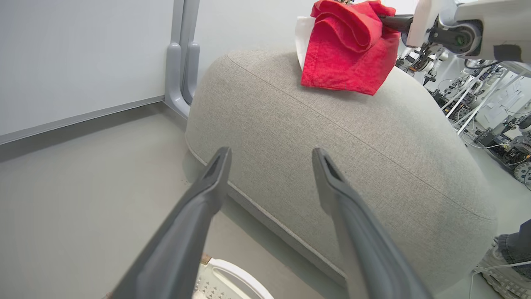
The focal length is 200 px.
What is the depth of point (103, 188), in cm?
41.9
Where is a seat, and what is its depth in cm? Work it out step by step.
Position in the image: (332, 145)
Opposite edges: (220, 57), (477, 262)
Size in pixels = √((477 - 220)² + (262 - 57)²) = 329 px
Real size ≈ 50.9 cm
Depth = focal length · real size / size in pixels = 200 · 50.9 / 329 = 30.9 cm
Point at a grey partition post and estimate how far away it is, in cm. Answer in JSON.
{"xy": [182, 62], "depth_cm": 60.0}
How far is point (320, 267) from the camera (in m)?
0.40
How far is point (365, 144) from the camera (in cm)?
28.5
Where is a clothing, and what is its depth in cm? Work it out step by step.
Position in the image: (344, 50)
Opposite edges: (309, 39), (397, 50)
Size in pixels = √((397 - 309)² + (50 - 39)²) = 89 px
Real size ≈ 13.8 cm
Depth = focal length · real size / size in pixels = 200 · 13.8 / 89 = 31.0 cm
